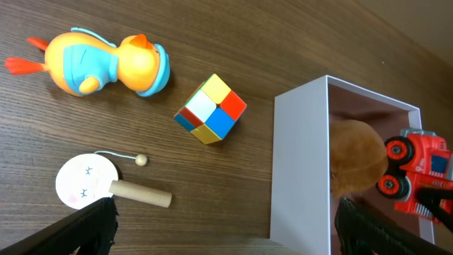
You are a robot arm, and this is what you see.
> Which direction, as seen by the camera, would carry the wooden handle toward the red fire truck rather than away from it: right or left?
right
> With x increasing toward the image's left edge, which of the red fire truck or the colourful puzzle cube located at column 211, row 112 has the larger x?
the colourful puzzle cube
> A crop window is centered on the colourful puzzle cube located at column 211, row 112. To re-center it on the wooden handle, which way should it slide, left or right?
left
